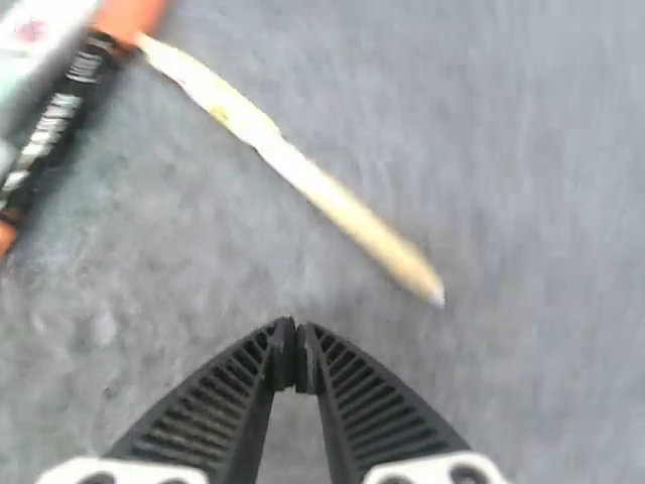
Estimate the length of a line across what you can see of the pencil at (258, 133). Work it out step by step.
True size ≈ 14.9 cm
Opposite edges: (146, 35), (443, 295)
Size in pixels = sqrt((443 - 146)^2 + (295 - 35)^2) = 395 px
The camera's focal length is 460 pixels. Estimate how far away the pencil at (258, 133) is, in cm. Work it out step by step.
Distance from the camera = focal length * true size / size in pixels = 460 * 14.9 / 395 = 17.4 cm
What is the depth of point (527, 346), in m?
0.185
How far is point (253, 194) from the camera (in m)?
0.168
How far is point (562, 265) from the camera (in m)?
0.199
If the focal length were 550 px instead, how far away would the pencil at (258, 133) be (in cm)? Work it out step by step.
Distance from the camera = focal length * true size / size in pixels = 550 * 14.9 / 395 = 20.7 cm
